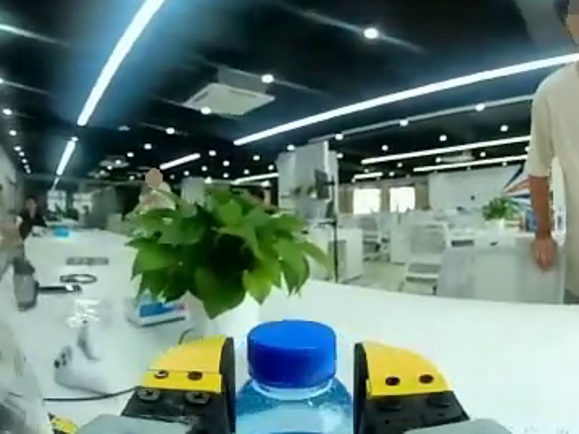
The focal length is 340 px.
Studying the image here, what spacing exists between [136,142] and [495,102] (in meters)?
5.71

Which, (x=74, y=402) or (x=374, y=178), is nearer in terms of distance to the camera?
(x=74, y=402)

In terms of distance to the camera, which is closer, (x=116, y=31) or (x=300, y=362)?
(x=300, y=362)

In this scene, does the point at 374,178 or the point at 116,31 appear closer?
the point at 116,31

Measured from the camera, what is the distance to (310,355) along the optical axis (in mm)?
133

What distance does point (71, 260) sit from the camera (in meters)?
1.57

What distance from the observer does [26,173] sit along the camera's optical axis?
15.007ft

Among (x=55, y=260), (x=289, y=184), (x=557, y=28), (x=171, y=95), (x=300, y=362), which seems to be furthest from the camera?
(x=289, y=184)

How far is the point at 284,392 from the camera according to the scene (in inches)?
5.28

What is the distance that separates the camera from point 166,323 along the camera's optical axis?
78.8 centimetres

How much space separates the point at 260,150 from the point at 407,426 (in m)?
5.44

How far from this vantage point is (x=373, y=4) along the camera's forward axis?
8.296 feet

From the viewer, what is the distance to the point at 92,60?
3.11m

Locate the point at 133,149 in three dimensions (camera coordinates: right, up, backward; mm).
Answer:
(-2692, 1101, -5344)

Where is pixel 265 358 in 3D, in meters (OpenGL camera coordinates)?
(-0.010, -0.060, -0.135)

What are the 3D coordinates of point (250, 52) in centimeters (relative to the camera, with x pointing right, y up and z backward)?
(-42.0, 172.9, -330.0)

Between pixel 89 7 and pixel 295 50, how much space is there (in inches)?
85.59

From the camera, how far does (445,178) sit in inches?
192.33

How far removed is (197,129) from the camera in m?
5.13

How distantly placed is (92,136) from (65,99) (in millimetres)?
1283

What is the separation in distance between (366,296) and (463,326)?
1.373 feet

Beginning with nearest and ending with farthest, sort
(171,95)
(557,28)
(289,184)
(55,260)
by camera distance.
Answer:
1. (55,260)
2. (557,28)
3. (171,95)
4. (289,184)

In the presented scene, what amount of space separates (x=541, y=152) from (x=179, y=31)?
10.668 feet
